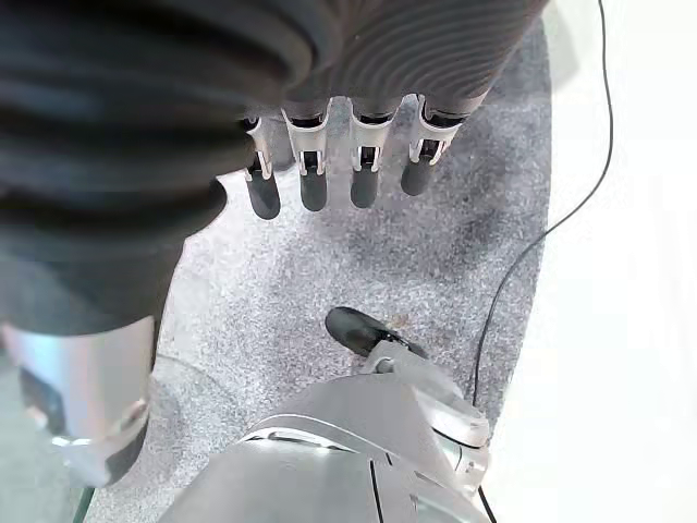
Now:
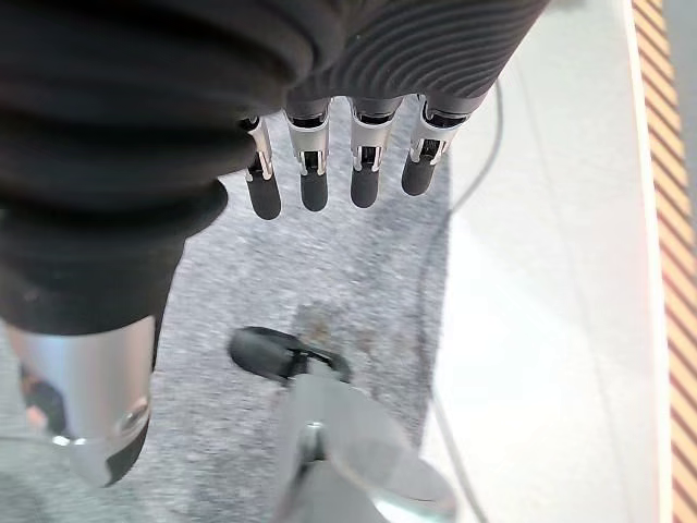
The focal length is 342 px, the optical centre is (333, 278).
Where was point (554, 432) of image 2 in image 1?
[637, 468]
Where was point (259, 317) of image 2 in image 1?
[354, 302]
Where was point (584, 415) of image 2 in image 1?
[674, 458]
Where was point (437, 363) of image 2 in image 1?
[513, 372]
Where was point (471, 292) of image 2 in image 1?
[558, 311]
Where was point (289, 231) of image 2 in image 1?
[388, 234]
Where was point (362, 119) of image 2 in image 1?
on the gripper
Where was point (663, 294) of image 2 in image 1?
out of view
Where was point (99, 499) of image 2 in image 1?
[218, 417]
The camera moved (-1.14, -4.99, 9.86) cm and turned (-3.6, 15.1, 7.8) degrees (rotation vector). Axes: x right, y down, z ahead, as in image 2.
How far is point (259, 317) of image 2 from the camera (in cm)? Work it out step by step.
In image 1: (354, 302)
Lens distortion: small
Corrected for the turn = (354, 302) rotated by (3.6, -15.1, -7.8) degrees = (265, 284)
Shift in y = 284 - 317 = -33 px
Pixels from centre = 284 - 278 = 6 px
Depth = (focal length * move down - pixels from centre * move ahead) / shift = (342 * (-4.99) - 6 * 9.86) / (-33) = (-1706.58 - 59.16) / (-33) = -1765.74 / (-33) = 53.5 cm
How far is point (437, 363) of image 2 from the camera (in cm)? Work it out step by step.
In image 1: (513, 372)
Lens distortion: small
Corrected for the turn = (513, 372) rotated by (3.6, -15.1, -7.8) degrees = (417, 325)
Shift in y = 325 - 363 = -38 px
Pixels from centre = 325 - 278 = 47 px
Depth = (focal length * move down - pixels from centre * move ahead) / shift = (342 * (-4.99) - 47 * 9.86) / (-38) = (-1706.58 - 463.42) / (-38) = -2170 / (-38) = 57.1 cm
